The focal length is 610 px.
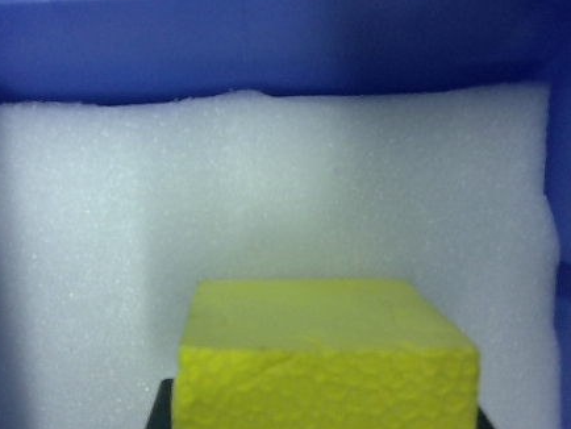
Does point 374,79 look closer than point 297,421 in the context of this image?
No

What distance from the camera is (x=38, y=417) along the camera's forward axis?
181 millimetres

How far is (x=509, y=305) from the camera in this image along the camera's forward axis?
18.0 centimetres

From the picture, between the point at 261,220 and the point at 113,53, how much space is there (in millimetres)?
62

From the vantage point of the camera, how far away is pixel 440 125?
0.176 metres

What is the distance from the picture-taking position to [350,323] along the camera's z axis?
0.131m

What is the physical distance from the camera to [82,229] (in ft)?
0.579

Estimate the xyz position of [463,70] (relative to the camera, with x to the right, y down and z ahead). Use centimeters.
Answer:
(5.0, -4.1, 17.2)

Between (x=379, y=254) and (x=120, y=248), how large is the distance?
0.076m

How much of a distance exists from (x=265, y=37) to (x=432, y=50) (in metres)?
0.045

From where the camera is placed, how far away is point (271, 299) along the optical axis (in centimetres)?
15.5

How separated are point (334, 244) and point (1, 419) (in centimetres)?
11.2

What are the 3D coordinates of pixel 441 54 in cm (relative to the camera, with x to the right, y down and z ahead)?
(4.2, -4.3, 16.4)

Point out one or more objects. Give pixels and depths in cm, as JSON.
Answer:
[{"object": "block", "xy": [326, 387], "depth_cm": 11.5}]

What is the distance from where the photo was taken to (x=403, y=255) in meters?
0.179

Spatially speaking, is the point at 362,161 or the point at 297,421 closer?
the point at 297,421

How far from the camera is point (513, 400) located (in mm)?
184
